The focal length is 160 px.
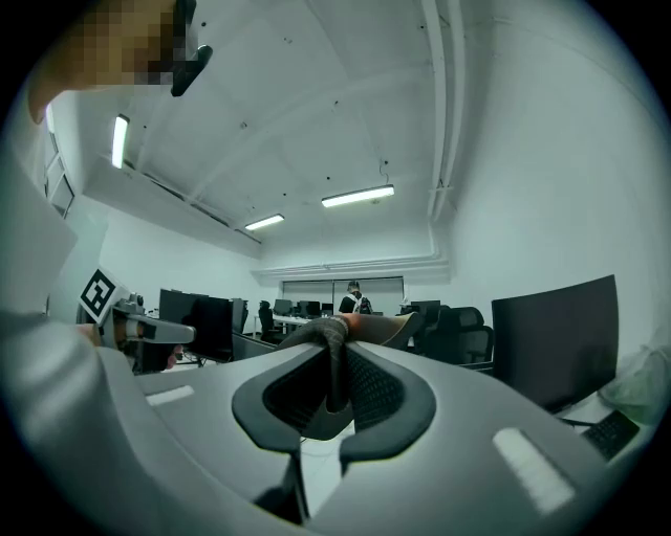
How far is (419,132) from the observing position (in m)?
1.659

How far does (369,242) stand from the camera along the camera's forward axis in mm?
3566

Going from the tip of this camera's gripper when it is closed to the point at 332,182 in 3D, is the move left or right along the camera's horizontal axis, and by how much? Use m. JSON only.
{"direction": "left", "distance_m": 0.098}

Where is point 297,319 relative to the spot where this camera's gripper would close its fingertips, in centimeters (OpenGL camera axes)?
(-101.9, -132.0, -365.3)

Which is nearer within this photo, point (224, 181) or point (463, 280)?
point (463, 280)

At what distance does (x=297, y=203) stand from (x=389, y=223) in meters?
2.125

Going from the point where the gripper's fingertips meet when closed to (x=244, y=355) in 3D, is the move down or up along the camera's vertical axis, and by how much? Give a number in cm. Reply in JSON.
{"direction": "down", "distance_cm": 43.6}

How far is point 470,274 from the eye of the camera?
6.439 ft

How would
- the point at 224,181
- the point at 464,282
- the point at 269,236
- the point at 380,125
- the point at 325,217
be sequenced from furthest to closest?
the point at 269,236
the point at 325,217
the point at 224,181
the point at 464,282
the point at 380,125

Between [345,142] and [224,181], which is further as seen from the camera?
[224,181]

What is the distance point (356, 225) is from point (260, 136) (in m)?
2.693

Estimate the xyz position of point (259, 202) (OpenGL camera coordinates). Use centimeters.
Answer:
(-187.2, 148.2, -339.3)

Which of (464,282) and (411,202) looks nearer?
(464,282)

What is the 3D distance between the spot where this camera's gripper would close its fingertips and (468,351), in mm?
1312

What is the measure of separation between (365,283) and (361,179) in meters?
2.280

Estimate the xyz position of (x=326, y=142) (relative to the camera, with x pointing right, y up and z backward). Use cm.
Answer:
(-17.6, 182.1, -201.6)

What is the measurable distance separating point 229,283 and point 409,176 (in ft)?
16.296

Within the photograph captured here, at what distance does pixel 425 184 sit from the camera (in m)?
2.484

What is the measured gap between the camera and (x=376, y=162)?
229.0 cm

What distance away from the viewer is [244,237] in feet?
14.762

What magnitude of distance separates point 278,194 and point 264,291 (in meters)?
3.158

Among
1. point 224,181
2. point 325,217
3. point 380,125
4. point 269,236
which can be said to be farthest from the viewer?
point 269,236

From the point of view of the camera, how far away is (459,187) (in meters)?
1.957

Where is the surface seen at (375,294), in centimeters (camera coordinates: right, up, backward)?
(86.6, -69.3, -357.4)

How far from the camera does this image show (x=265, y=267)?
4865 mm

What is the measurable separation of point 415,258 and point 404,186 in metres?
1.347

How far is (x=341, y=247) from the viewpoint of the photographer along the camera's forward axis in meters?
3.848
